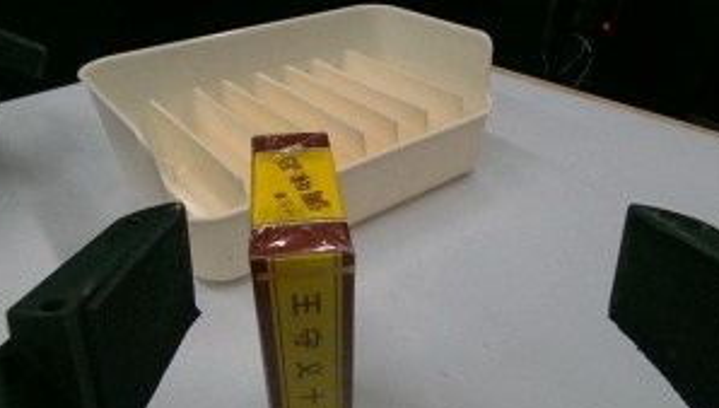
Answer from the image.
Input: Q: distance between the surface at (191,358) and the surface at (563,15) (centimetres)?
Output: about 191.8 centimetres
Input: Is the surface at (421,346) or the surface at (293,148) the nearer one?
Output: the surface at (293,148)
Input: Find the real distance, not the image one, between the surface at (235,290) and the surface at (421,346). Use centimetres.
Output: about 10.3 centimetres
Input: How far is the surface at (194,129) to the surface at (37,353) (centimetres)?
Output: about 31.6 centimetres
Input: In this photo, does the surface at (37,353) lie less than 3 centimetres from the point the shot was taken from?
Output: no
Input: I want to know how far the surface at (194,129) is from the camera. Use centimetres.
Output: about 36.2 centimetres
